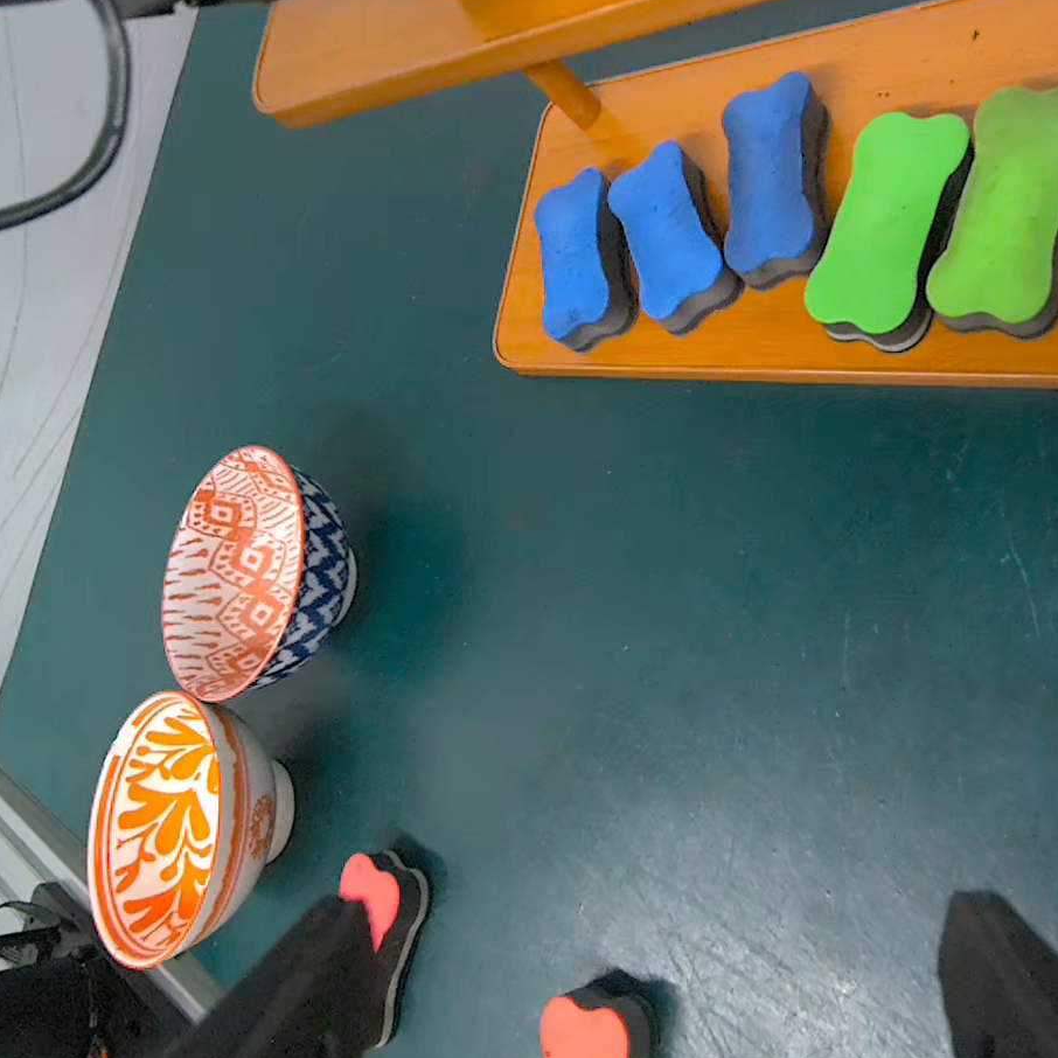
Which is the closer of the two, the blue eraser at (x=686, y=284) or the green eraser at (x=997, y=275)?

Should be the green eraser.

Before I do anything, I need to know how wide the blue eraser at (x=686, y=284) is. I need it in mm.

I'd put it at 35 millimetres.

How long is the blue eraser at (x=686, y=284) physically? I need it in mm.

Probably 70 millimetres.

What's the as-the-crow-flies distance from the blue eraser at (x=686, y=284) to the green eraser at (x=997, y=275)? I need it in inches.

Around 4.4 inches.

